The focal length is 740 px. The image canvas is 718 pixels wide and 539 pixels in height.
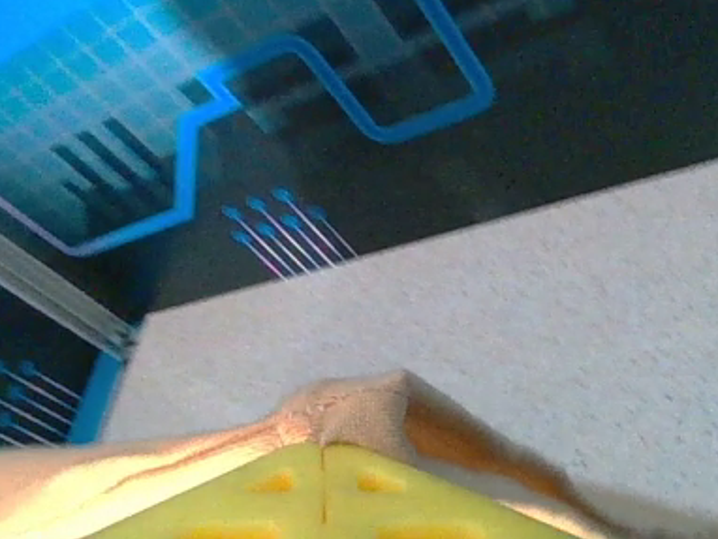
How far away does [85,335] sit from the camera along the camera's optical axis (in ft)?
3.424

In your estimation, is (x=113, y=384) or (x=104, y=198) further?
(x=113, y=384)

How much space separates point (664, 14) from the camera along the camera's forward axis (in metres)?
0.552

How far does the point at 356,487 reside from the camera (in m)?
0.080

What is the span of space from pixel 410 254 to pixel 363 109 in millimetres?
198

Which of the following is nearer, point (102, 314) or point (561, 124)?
point (561, 124)

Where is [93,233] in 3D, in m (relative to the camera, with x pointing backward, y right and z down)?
(-0.896, -0.331, -0.044)

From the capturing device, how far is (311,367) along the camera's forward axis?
799 mm

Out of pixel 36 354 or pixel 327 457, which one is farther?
pixel 36 354

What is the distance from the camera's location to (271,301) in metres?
0.899

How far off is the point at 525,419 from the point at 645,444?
98 mm

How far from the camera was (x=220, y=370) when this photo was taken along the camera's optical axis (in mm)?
880

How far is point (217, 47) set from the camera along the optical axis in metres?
0.635

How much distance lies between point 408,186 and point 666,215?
0.239 metres

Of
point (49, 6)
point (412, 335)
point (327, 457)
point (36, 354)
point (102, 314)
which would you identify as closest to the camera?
point (327, 457)

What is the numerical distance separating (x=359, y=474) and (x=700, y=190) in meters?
0.650

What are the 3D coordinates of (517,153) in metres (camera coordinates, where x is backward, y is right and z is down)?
(-0.686, 0.147, -0.109)

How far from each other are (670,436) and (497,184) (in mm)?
280

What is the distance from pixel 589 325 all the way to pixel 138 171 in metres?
0.485

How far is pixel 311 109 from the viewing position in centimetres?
67.9

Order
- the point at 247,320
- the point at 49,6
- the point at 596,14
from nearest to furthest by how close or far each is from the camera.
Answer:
the point at 596,14 → the point at 49,6 → the point at 247,320

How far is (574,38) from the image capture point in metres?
0.579

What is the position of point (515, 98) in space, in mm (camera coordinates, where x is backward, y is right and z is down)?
(-635, 135, -148)
